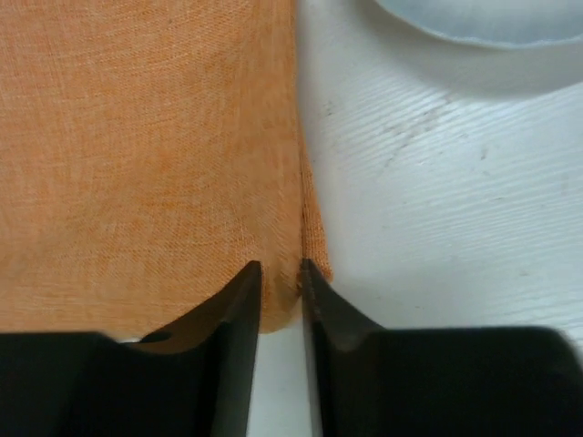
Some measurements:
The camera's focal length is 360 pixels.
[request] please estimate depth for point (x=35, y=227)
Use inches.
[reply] 10.5in
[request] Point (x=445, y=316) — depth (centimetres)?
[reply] 18.9cm
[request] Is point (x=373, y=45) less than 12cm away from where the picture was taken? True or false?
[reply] false
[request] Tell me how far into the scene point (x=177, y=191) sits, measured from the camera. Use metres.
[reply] 0.230m
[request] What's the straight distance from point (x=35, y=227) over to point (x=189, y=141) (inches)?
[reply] 5.6in
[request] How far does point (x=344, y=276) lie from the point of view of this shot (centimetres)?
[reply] 20.5cm
